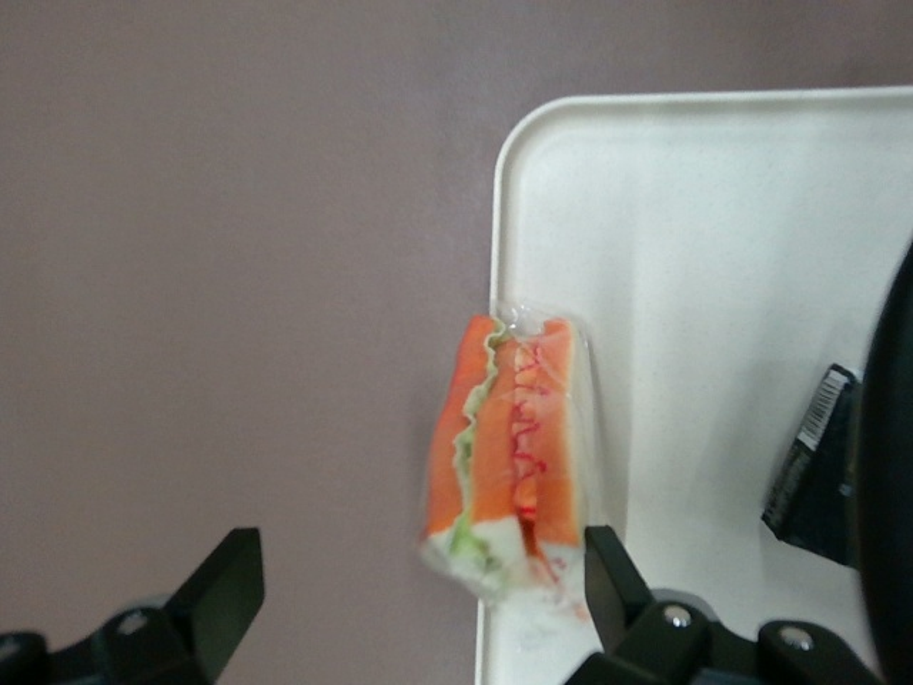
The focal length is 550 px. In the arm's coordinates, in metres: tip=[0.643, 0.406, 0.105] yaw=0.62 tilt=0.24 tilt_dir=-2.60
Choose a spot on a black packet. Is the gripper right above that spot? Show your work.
Black packet: pixel (809, 498)
Where the gripper would land: (455, 491)
Gap right in the image ~ 0.127 m
Gap up in the image ~ -0.015 m
Image right, in the arm's axes = (cos(yaw), sin(yaw)) = (cos(0.62), sin(0.62)) = (0.814, 0.581)
Image up, in the arm's axes = (-sin(yaw), cos(yaw)) = (-0.581, 0.814)
Move = gap right * image right + gap up * image up = 0.127 * (0.814, 0.581) + (-0.015) * (-0.581, 0.814) = (0.112, 0.062) m
Target = tip + move = (0.643, 0.406) + (0.112, 0.062) = (0.755, 0.468) m
Distance to move = sqrt(0.112**2 + 0.062**2) = 0.128 m
Lined up (within 0.02 m)? 0.128 >= 0.02, so no
